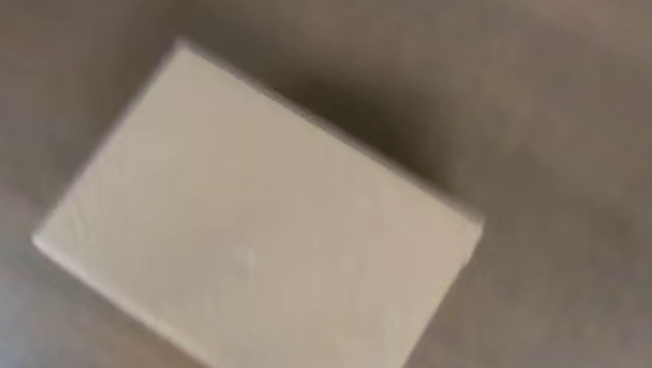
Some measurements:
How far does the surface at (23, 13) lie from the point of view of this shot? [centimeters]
49.8 cm
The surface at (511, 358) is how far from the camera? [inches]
17.0 in
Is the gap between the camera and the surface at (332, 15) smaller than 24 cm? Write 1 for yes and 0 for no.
0
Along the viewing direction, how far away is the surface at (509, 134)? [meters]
0.459 m
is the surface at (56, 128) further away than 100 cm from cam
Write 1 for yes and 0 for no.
0
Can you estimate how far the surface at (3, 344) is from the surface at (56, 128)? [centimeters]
15.6 cm
